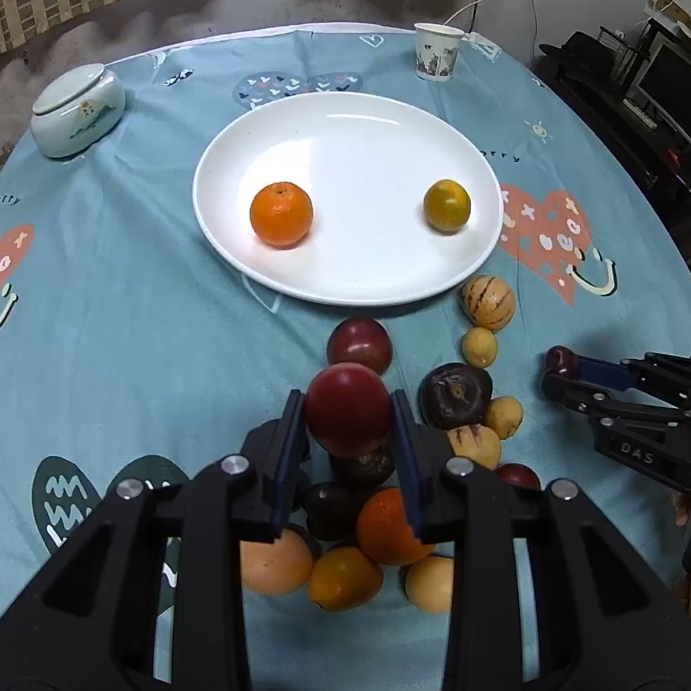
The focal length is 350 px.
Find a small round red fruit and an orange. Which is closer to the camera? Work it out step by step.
Small round red fruit: at (346, 402), depth ≈ 11.2 cm
Orange: at (280, 210), depth ≈ 22.9 cm
Depths: 11.2 < 22.9
Answer: small round red fruit
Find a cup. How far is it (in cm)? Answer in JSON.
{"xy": [436, 42], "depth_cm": 36.7}
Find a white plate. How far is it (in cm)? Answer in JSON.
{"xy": [366, 158], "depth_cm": 31.2}
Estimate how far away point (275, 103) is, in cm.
30.5
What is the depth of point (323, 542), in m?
0.171
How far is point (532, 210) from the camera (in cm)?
30.8
